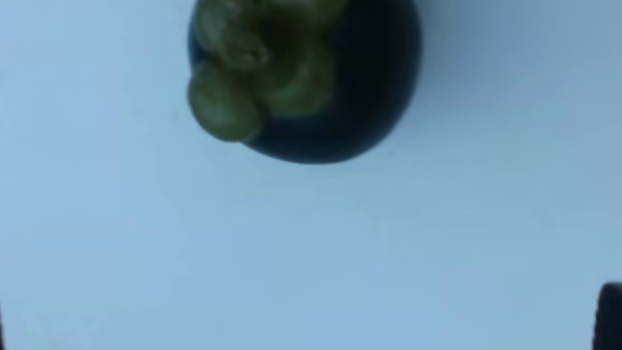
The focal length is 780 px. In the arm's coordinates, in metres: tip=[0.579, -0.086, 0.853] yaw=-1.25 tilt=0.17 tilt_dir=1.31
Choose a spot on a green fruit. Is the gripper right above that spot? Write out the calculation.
Green fruit: pixel (226, 109)
Going straight down, the gripper lands at: (334, 163)
Error right in the image ≈ -0.024 m
Error up in the image ≈ 0.015 m
Image right, in the arm's axes = (cos(yaw), sin(yaw)) = (cos(-1.25), sin(-1.25)) = (0.315, -0.949)
Image up, in the arm's axes = (-sin(yaw), cos(yaw)) = (0.949, 0.315)
Move = error right × image right + error up × image up = -0.024 × (0.315, -0.949) + 0.015 × (0.949, 0.315) = (0.007, 0.028) m
Target = tip + move = (0.579, -0.086) + (0.007, 0.028) = (0.586, -0.058) m
Length of the move = √(0.007² + 0.028²) = 0.029 m
Lined up (within 0.02 m)? 0.029 ≥ 0.02, so no
